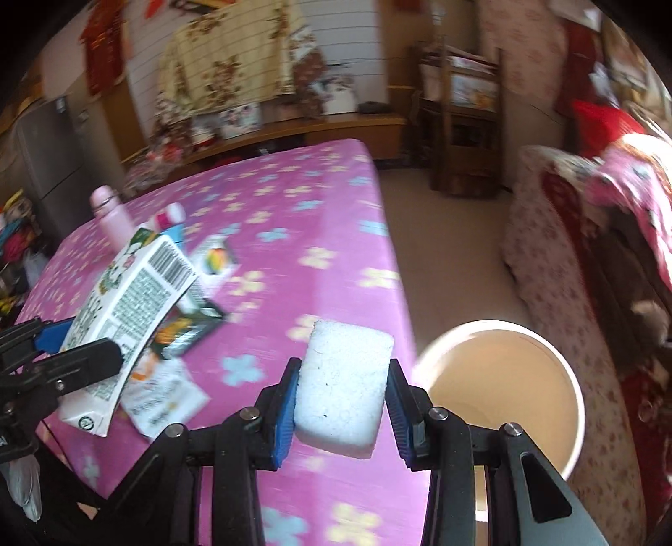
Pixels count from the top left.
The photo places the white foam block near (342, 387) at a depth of 9 cm.
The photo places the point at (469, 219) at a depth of 109 cm.
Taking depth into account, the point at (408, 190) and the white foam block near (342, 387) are 142 cm apart.
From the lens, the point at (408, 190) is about 132 cm away.
